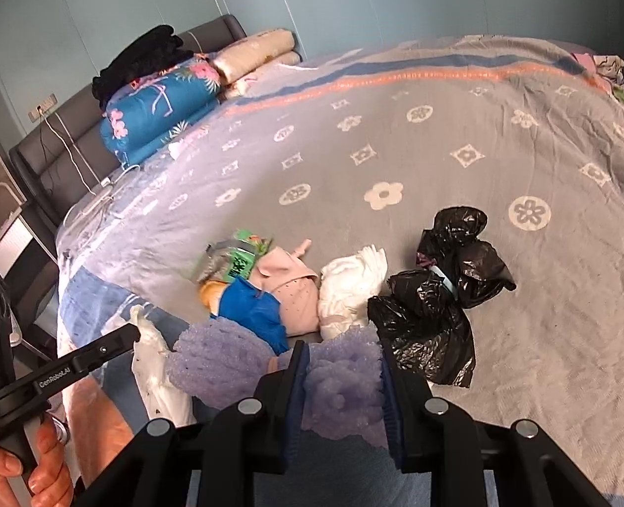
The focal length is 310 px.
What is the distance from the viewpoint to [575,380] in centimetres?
12.0

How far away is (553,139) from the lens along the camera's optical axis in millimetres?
268

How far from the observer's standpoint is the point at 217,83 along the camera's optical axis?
1.340m

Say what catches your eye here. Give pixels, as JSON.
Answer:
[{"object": "purple foam net", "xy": [341, 386]}]

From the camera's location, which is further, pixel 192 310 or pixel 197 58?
pixel 197 58

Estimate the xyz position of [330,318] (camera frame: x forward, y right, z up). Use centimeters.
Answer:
(20.9, 1.3, -4.5)

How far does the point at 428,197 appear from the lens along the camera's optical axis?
0.297 meters

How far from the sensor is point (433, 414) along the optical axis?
69 mm

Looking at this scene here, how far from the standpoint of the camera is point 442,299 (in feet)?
0.599

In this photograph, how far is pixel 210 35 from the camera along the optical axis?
1.757 m

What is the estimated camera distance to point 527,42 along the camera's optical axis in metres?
0.447

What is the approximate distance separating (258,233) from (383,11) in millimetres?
1599

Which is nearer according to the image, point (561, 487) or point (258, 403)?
point (561, 487)

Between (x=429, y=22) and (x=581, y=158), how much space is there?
55.95 inches

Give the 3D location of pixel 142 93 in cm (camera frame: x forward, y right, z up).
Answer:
(111.7, -80.8, 74.9)

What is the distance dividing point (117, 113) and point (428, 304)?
145.4cm

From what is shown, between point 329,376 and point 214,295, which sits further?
point 214,295
